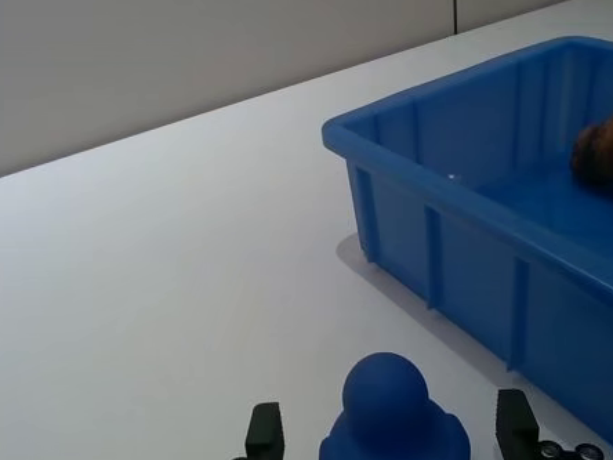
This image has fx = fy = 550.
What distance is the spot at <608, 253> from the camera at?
It's roughly 24.1 cm from the lens.
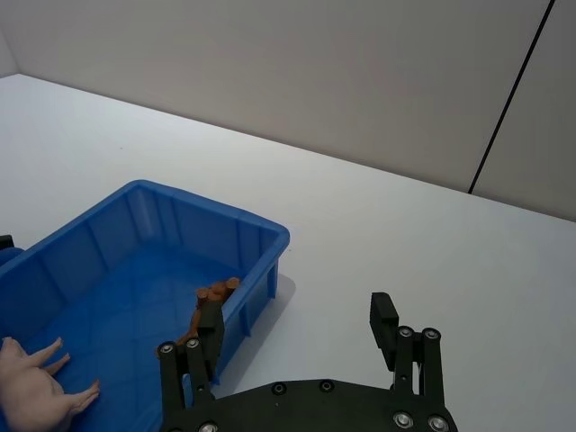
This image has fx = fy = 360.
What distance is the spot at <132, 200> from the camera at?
It's roughly 35.6 cm from the lens.
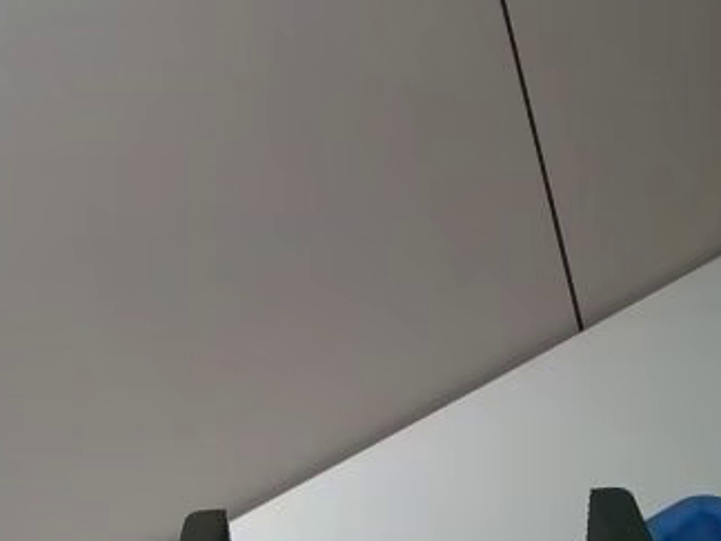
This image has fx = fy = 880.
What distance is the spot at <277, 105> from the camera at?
It's roughly 53.1 cm from the lens.
